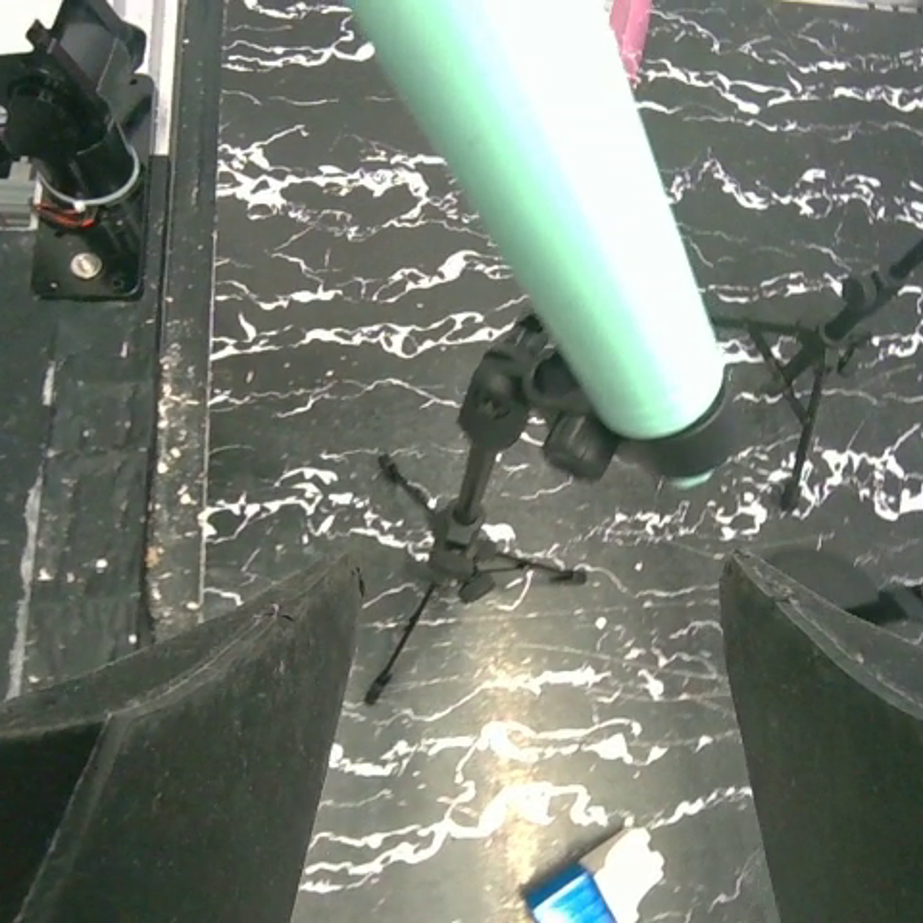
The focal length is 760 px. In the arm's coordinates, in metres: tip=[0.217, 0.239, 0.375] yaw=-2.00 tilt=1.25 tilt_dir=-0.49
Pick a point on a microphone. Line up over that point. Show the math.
Microphone: at (516, 91)
Going straight down, the gripper lands at: (431, 704)
Error right in the picture ≈ -0.015 m (measured parallel to the ground, though from here the point appears right of the landing spot)
Error up in the picture ≈ 0.056 m
Picture right, in the arm's axes = (cos(yaw), sin(yaw)) = (cos(-2.00), sin(-2.00)) = (-0.416, -0.909)
Picture up, in the arm's axes = (-sin(yaw), cos(yaw)) = (0.909, -0.416)
Move = error right × picture right + error up × picture up = -0.015 × (-0.416, -0.909) + 0.056 × (0.909, -0.416) = (0.057, -0.010) m
Goal = tip + move = (0.217, 0.239) + (0.057, -0.010) = (0.274, 0.229) m
Length of the move = √(0.057² + (-0.010)²) = 0.058 m
Already lined up (within 0.02 m)? 0.058 ≥ 0.02, so no
